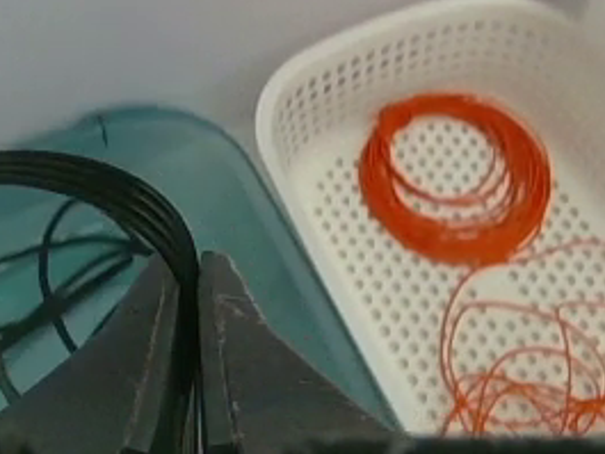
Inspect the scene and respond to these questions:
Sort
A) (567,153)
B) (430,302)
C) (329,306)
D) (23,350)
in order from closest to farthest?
(329,306), (23,350), (430,302), (567,153)

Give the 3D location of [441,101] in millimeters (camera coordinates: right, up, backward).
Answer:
(102, 93, -672)

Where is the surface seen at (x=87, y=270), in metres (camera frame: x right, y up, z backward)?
(-0.138, -0.028, -0.567)

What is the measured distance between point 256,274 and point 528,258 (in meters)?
0.19

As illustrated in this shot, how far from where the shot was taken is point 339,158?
652 mm

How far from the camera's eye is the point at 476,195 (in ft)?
2.11

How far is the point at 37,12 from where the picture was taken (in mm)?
476

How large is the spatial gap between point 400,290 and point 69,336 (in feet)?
0.71

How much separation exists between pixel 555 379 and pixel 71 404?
53.4 cm

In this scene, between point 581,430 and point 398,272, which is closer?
point 581,430

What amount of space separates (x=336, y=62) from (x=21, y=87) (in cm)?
21.3

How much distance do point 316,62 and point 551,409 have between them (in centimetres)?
26.2

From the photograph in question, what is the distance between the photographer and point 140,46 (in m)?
0.54

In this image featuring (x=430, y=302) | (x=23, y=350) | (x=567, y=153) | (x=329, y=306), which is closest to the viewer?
(x=329, y=306)

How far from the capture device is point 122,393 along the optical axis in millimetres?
88

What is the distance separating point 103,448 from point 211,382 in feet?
0.08

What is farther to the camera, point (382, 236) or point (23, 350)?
point (382, 236)

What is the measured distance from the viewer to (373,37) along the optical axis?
612 mm

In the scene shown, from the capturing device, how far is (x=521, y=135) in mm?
663

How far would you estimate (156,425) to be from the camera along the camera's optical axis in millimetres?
82

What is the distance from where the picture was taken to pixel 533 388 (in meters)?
0.58

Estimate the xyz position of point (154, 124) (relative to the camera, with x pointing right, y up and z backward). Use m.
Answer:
(-0.097, 0.067, -0.576)

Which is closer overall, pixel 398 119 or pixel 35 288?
pixel 35 288
